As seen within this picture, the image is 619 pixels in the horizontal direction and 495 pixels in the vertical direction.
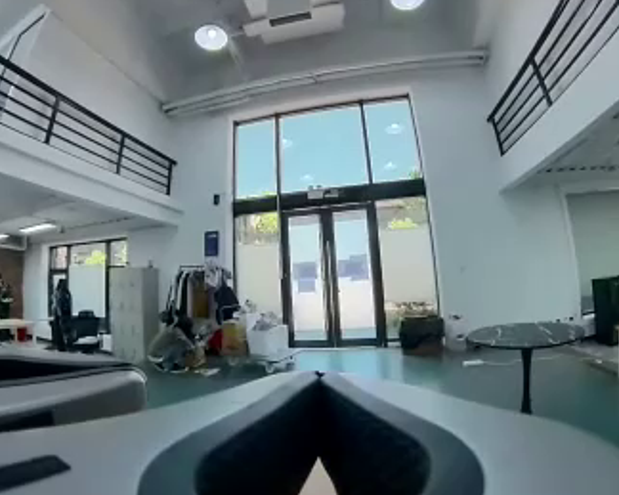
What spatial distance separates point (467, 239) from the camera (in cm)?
392.0

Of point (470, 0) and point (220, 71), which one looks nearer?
point (470, 0)

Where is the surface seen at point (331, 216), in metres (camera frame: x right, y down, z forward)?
(0.358, -0.502, 4.697)

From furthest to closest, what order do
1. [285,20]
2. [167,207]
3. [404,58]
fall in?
[167,207] → [404,58] → [285,20]

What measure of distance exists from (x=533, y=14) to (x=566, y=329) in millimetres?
3454

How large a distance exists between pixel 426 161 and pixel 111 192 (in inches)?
185.18

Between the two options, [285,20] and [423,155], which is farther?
[423,155]

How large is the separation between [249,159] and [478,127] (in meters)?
4.012

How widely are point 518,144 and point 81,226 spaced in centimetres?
836.4

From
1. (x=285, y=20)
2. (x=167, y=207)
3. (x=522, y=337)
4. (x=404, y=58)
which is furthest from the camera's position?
(x=167, y=207)

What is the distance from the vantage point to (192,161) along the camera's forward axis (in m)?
5.117

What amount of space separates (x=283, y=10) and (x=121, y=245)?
532.0cm

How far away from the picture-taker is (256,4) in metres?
3.249

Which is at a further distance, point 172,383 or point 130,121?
point 130,121

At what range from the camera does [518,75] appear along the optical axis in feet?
9.026

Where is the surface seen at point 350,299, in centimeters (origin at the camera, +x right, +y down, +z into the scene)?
(64.4, 82.1, 449.9)

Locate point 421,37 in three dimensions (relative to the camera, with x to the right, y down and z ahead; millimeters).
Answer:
(1904, -3619, 4045)

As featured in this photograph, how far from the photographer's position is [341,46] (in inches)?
171.34

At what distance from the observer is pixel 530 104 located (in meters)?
2.800

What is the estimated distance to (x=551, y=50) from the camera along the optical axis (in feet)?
6.779

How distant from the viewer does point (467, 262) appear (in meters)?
3.892

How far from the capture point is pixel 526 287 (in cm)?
362.0

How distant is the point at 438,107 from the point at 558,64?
2.190 metres
